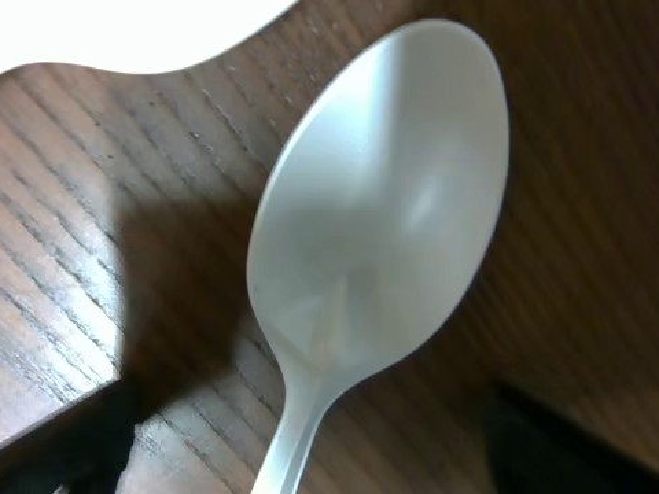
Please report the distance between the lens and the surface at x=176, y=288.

3.4 in

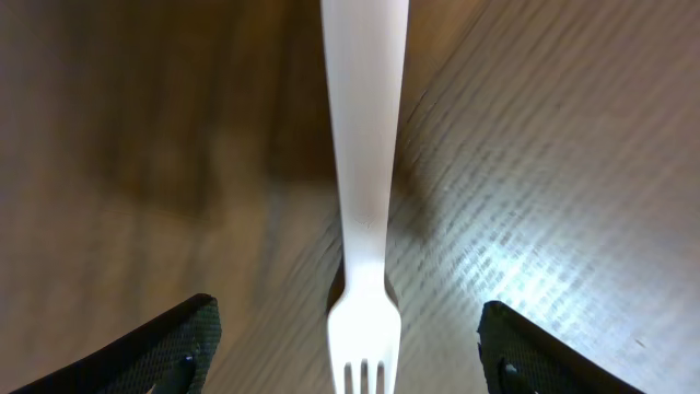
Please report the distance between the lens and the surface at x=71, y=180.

4.4 in

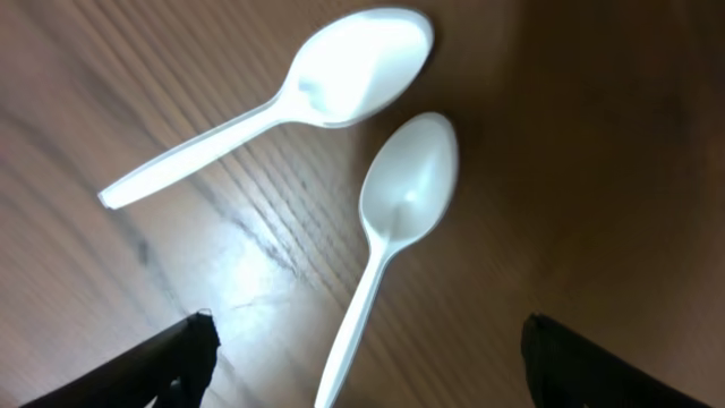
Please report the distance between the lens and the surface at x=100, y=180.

6.9 in

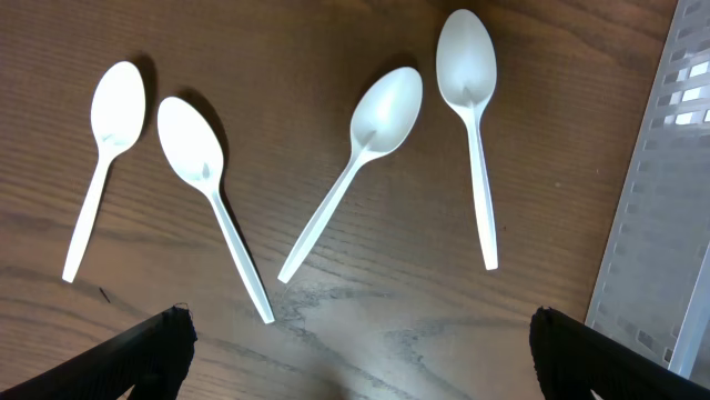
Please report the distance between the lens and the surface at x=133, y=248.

10.3 in

